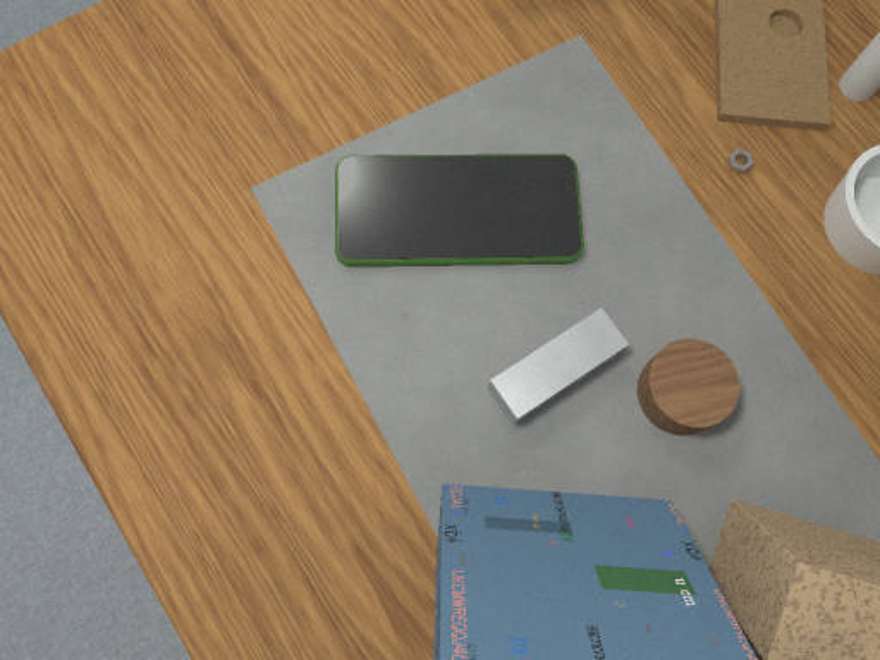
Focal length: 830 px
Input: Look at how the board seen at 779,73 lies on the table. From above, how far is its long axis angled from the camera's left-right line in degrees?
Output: 85
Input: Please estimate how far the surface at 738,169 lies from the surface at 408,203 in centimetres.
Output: 20.1
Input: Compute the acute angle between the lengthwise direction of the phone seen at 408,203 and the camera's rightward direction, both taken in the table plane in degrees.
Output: 2
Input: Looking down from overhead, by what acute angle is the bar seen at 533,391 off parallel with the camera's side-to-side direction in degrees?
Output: 34
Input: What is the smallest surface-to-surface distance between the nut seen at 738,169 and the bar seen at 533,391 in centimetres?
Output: 13.0
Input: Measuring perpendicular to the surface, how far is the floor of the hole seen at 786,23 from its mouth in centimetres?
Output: 0.6
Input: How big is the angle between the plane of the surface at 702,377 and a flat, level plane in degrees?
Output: 0
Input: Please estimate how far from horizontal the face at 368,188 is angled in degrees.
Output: 0
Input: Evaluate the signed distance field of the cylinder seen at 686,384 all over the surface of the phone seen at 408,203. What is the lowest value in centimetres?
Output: 7.1
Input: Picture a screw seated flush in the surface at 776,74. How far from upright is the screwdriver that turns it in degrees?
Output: 0
